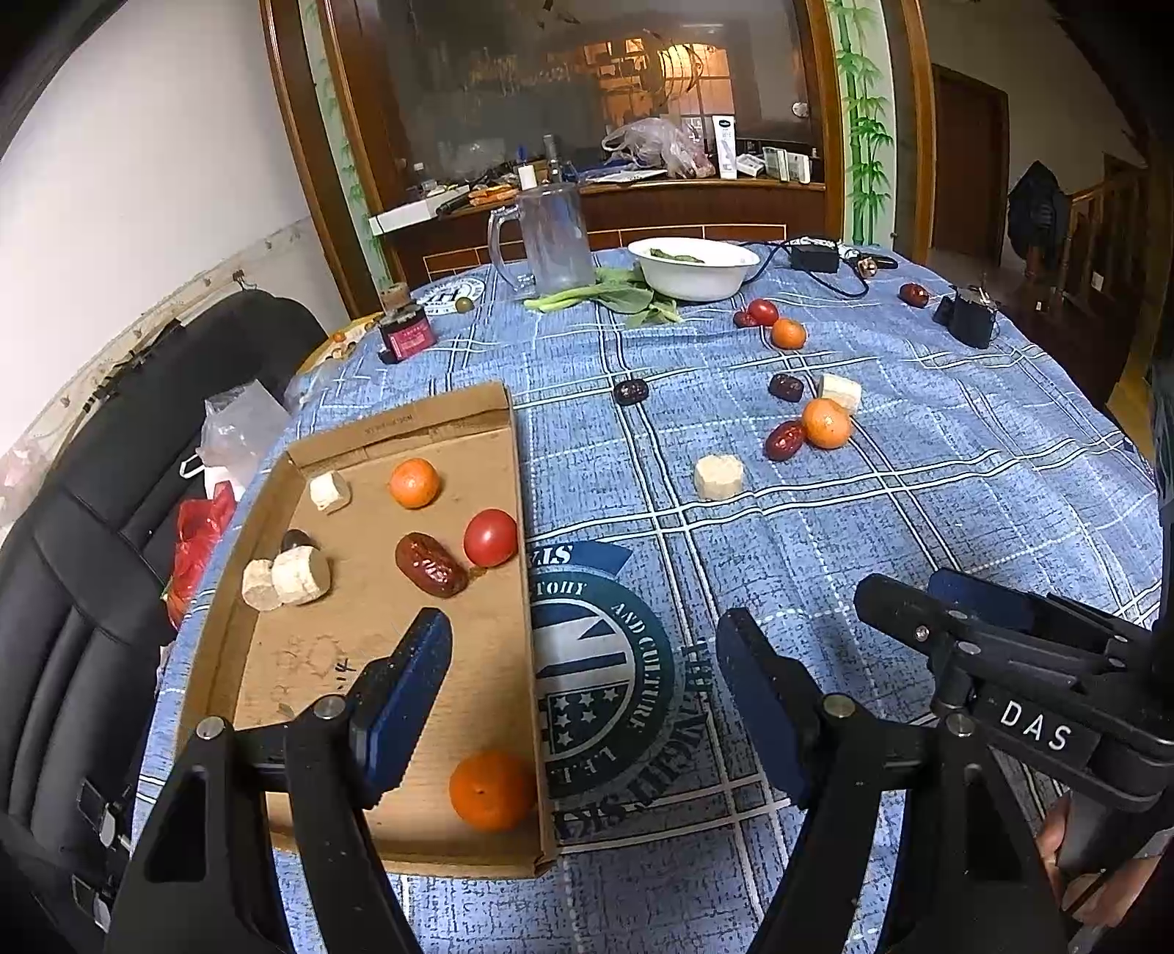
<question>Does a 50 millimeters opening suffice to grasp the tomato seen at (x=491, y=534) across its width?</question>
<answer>Yep</answer>
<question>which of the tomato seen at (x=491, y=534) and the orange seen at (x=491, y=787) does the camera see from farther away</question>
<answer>The tomato</answer>
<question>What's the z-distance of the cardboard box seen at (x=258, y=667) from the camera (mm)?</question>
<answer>210 millimeters</answer>
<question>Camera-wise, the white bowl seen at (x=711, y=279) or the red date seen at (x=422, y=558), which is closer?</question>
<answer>The red date</answer>
